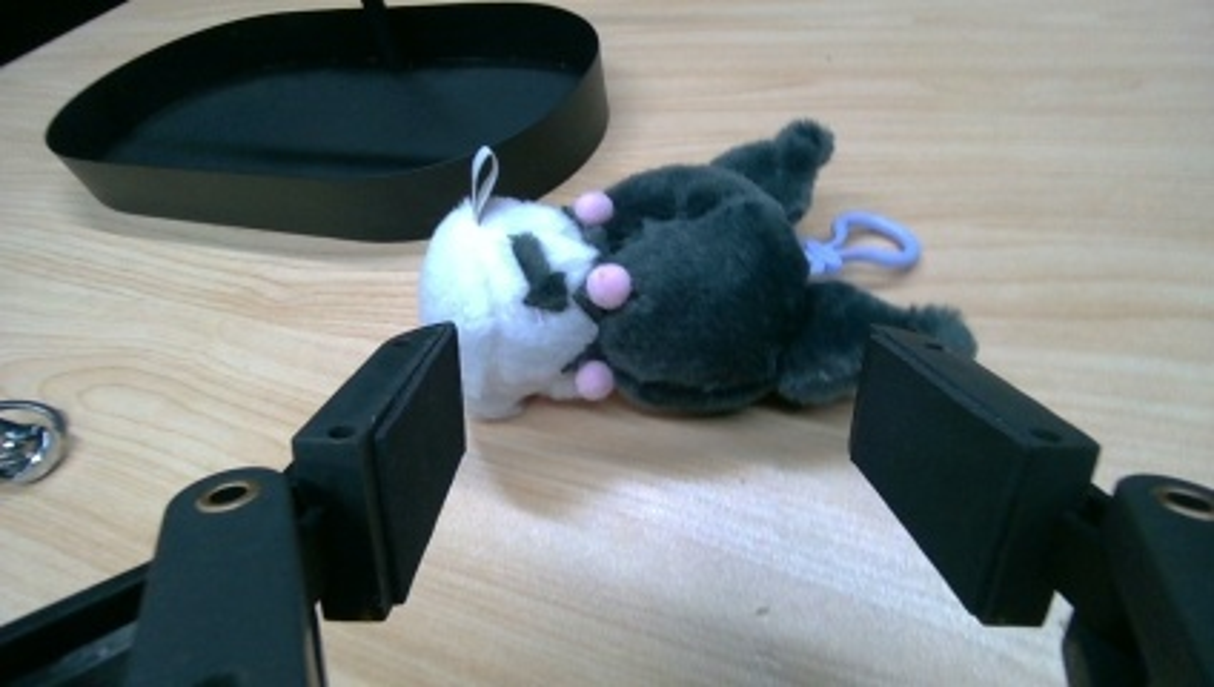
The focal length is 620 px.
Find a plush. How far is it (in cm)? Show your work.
Pixel: (639, 293)
Opposite edges: (672, 167), (711, 410)
Span in the image = √((711 − 672)² + (410 − 167)²) = 246 px
Actual span ≈ 6.3 cm
Distance from the camera = focal length × actual span / span in the image = 620 × 6.3 / 246 = 15.9 cm
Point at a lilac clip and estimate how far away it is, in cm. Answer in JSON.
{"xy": [828, 256], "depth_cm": 19.0}
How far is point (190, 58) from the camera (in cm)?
37.3
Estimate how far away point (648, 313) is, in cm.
14.5
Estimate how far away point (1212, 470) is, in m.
0.14
